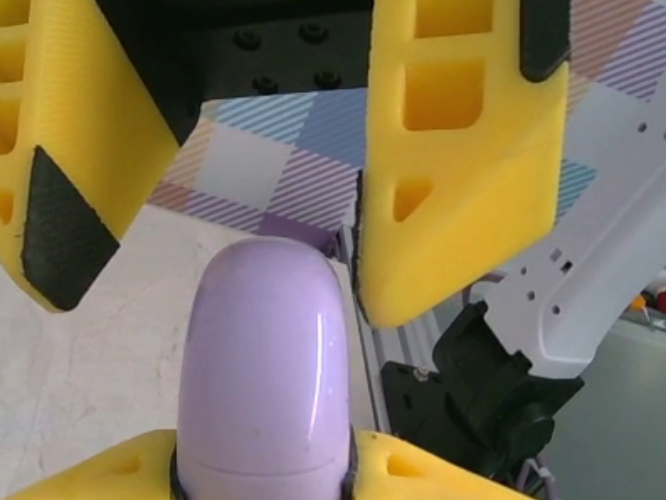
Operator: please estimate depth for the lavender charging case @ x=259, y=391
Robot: About 6.8 cm
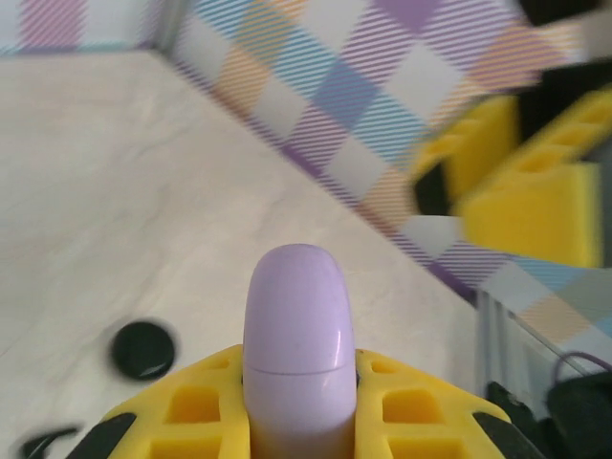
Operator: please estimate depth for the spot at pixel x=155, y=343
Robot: About 28.5 cm
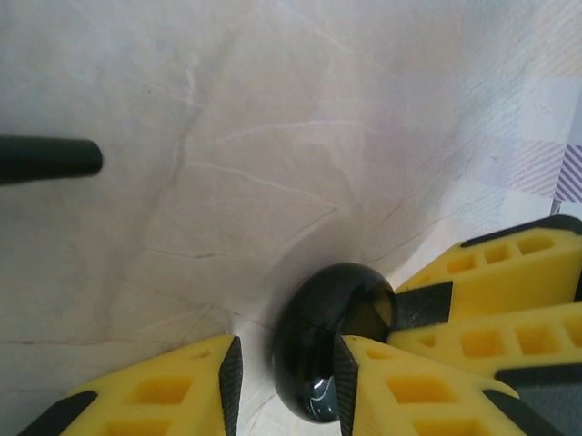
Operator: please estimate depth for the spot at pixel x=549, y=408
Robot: About 7.7 cm
